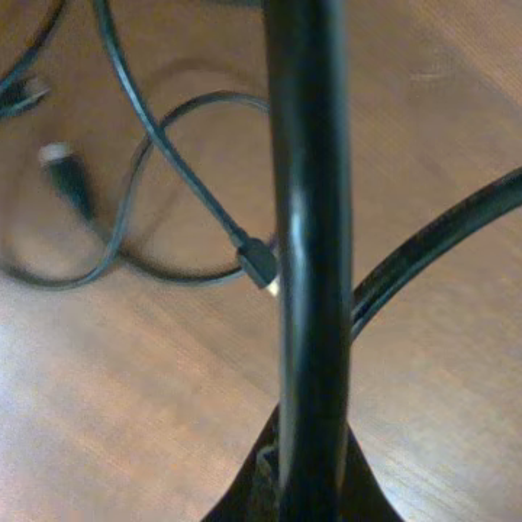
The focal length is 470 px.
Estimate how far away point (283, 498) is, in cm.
5.9
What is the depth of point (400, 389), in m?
0.34
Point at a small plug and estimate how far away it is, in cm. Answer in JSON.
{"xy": [60, 164], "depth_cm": 31.2}
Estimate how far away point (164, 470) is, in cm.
33.6
